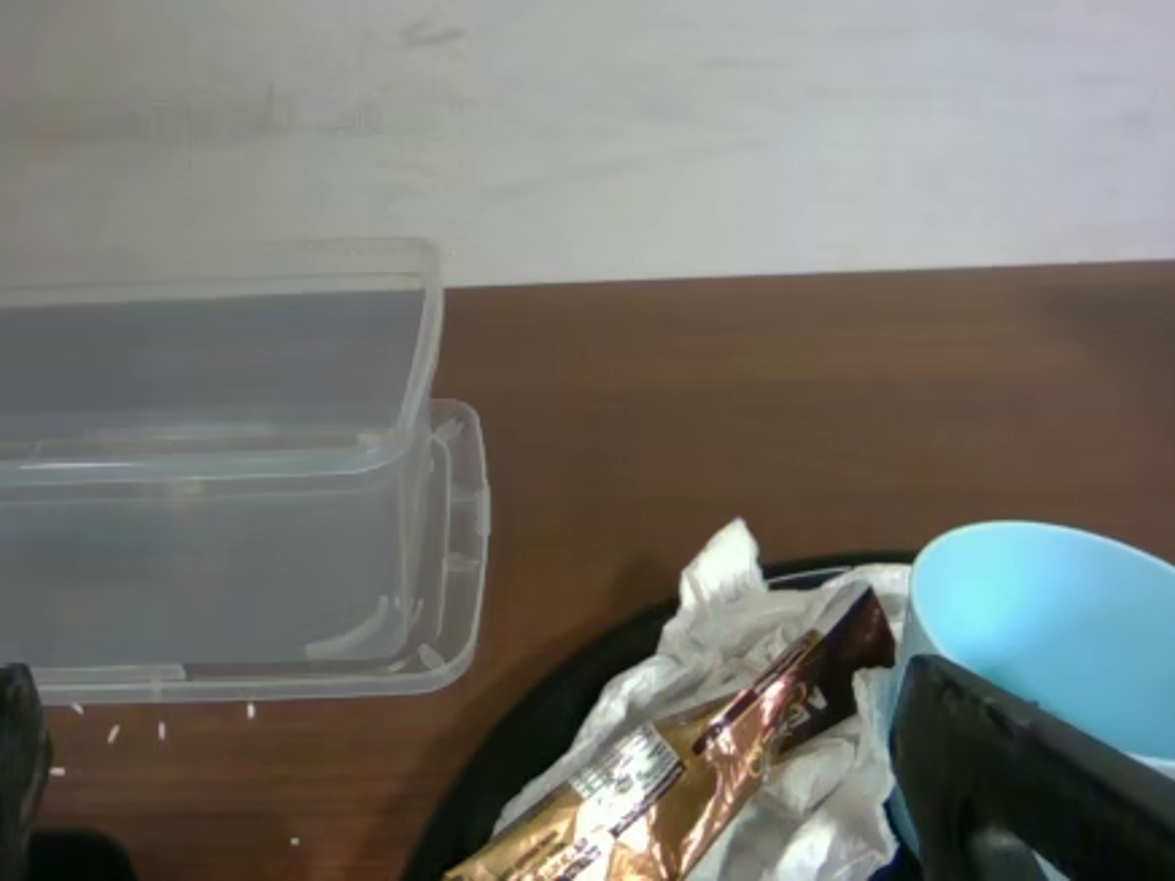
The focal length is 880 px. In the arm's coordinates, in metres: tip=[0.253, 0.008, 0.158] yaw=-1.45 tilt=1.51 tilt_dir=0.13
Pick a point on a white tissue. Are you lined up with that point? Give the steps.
White tissue: at (807, 831)
Spot straight below the gripper: below the picture
Error right in the picture ≈ 0.084 m
Error up in the picture ≈ 0.084 m
Picture right, in the arm's axes = (cos(yaw), sin(yaw)) = (cos(-1.45), sin(-1.45)) = (0.121, -0.993)
Picture up, in the arm's axes = (-sin(yaw), cos(yaw)) = (0.993, 0.121)
Move = error right × picture right + error up × picture up = 0.084 × (0.121, -0.993) + 0.084 × (0.993, 0.121) = (0.094, -0.073) m
Target = tip + move = (0.253, 0.008) + (0.094, -0.073) = (0.347, -0.065) m
Distance to move = √(0.094² + (-0.073)²) = 0.119 m
Lined up (within 0.02 m)? 0.119 ≥ 0.02, so no
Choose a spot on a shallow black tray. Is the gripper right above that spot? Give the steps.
Shallow black tray: at (532, 736)
Spot straight below the gripper: below the picture
Error right in the picture ≈ 0.010 m
Error up in the picture ≈ 0.122 m
Picture right, in the arm's axes = (cos(yaw), sin(yaw)) = (cos(-1.45), sin(-1.45)) = (0.121, -0.993)
Picture up, in the arm's axes = (-sin(yaw), cos(yaw)) = (0.993, 0.121)
Move = error right × picture right + error up × picture up = 0.010 × (0.121, -0.993) + 0.122 × (0.993, 0.121) = (0.122, 0.005) m
Target = tip + move = (0.253, 0.008) + (0.122, 0.005) = (0.375, 0.013) m
Distance to move = √(0.122² + 0.005²) = 0.122 m
Lined up (within 0.02 m)? 0.122 ≥ 0.02, so no
